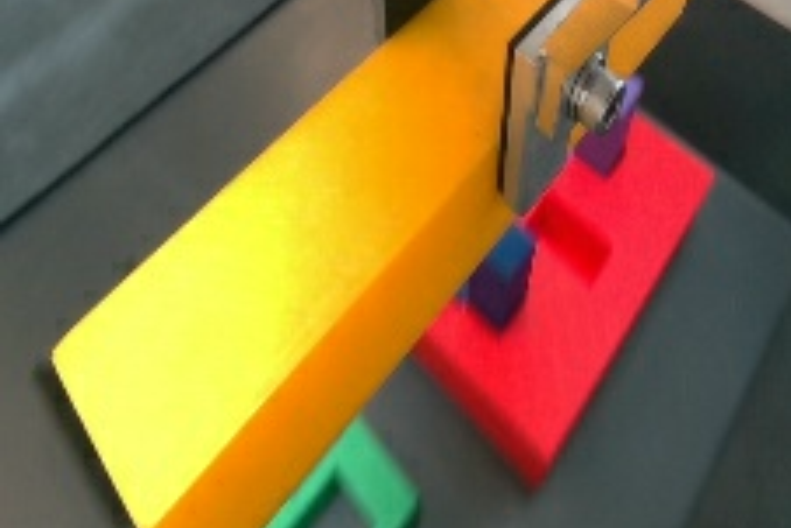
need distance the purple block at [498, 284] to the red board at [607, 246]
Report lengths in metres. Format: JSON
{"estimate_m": 0.113}

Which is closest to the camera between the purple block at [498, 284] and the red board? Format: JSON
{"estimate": "purple block"}

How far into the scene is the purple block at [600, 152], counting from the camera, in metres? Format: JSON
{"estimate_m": 0.424}

